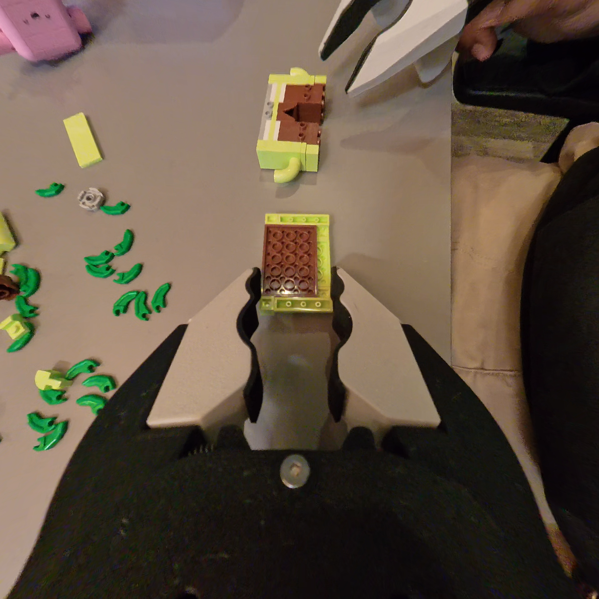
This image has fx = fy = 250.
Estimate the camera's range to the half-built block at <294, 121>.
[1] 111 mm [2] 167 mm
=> [2]
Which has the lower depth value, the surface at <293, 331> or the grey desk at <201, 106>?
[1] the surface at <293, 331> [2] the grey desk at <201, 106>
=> [1]
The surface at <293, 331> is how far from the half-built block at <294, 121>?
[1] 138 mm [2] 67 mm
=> [1]
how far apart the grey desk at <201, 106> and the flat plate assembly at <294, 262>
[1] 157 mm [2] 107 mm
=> [1]
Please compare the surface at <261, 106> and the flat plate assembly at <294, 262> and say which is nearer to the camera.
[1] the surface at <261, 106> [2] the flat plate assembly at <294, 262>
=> [2]
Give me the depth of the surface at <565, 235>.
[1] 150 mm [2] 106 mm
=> [1]
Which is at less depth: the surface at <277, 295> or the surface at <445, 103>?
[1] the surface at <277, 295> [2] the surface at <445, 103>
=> [1]
